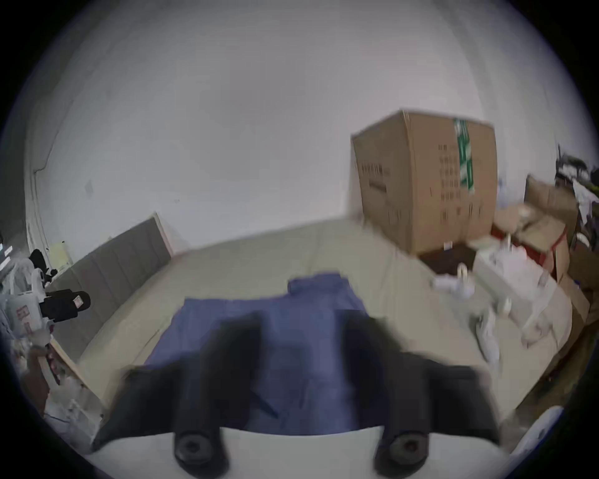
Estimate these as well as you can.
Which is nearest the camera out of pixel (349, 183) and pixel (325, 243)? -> Pixel (325, 243) is closer.
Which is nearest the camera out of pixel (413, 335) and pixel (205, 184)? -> Pixel (413, 335) is closer.
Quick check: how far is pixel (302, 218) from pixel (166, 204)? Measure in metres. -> About 1.056 meters.
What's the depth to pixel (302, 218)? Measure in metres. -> Maybe 1.148 meters.
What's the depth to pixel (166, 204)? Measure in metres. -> Roughly 1.096 meters.
